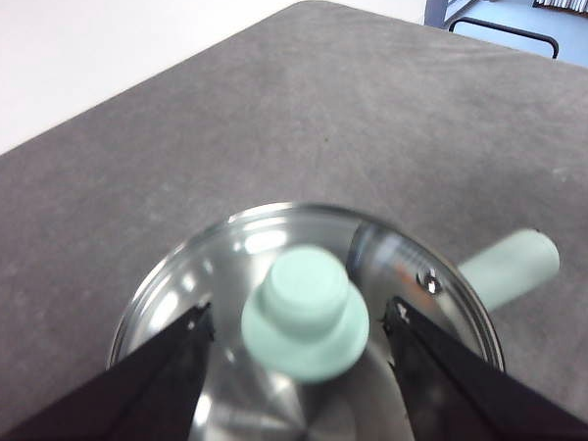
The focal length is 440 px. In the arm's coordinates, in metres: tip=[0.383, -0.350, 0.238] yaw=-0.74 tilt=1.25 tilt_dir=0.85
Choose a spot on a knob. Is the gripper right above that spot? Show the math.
Knob: at (305, 311)
Spot straight below the gripper: (307, 374)
Error right in the image ≈ 0.001 m
Error up in the image ≈ 0.011 m
Image right, in the arm's axes = (cos(yaw), sin(yaw)) = (cos(-0.74), sin(-0.74)) = (0.738, -0.674)
Image up, in the arm's axes = (-sin(yaw), cos(yaw)) = (0.674, 0.738)
Move = error right × image right + error up × image up = 0.001 × (0.738, -0.674) + 0.011 × (0.674, 0.738) = (0.008, 0.007) m
Goal = tip + move = (0.383, -0.350) + (0.008, 0.007) = (0.391, -0.343) m
Distance to move = √(0.008² + 0.007²) = 0.011 m
Lined up (within 0.02 m)? 0.011 < 0.02, so yes
